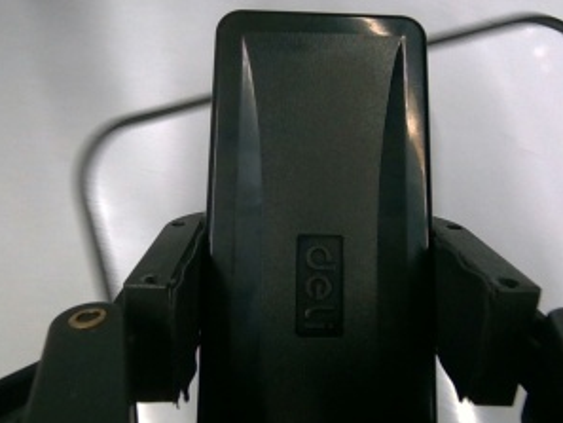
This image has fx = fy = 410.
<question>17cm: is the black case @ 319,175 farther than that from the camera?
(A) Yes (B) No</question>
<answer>B</answer>
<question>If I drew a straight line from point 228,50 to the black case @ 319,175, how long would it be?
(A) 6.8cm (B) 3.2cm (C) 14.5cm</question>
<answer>B</answer>
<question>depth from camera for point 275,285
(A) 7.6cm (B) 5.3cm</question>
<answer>A</answer>
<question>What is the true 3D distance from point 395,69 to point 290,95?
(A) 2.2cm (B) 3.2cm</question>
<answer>A</answer>
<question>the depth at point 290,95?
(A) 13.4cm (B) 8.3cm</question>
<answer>B</answer>
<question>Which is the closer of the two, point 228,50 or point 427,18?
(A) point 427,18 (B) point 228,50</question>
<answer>B</answer>
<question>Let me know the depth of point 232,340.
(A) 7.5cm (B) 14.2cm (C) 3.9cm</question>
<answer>A</answer>
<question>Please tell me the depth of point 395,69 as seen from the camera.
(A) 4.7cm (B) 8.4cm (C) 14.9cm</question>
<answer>B</answer>
